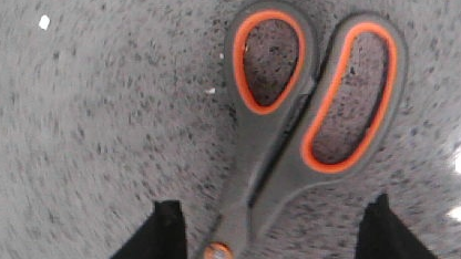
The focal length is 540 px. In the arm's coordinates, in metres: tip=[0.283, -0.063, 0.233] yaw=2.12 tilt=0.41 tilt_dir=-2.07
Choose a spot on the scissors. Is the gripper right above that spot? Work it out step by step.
Scissors: pixel (276, 166)
Going straight down, the gripper lands at: (321, 168)
Offset right in the picture ≈ -0.019 m
Offset up in the picture ≈ -0.001 m
Picture right, in the arm's axes = (cos(yaw), sin(yaw)) = (cos(2.12), sin(2.12)) = (-0.522, 0.853)
Picture up, in the arm's axes = (-sin(yaw), cos(yaw)) = (-0.853, -0.522)
Move = offset right × picture right + offset up × picture up = -0.019 × (-0.522, 0.853) + (-0.001) × (-0.853, -0.522) = (0.011, -0.016) m
New position = tip + move = (0.283, -0.063) + (0.011, -0.016) = (0.294, -0.079) m
Distance to move = √(0.011² + (-0.016)²) = 0.019 m
Lined up (within 0.02 m)? 0.019 < 0.02, so yes
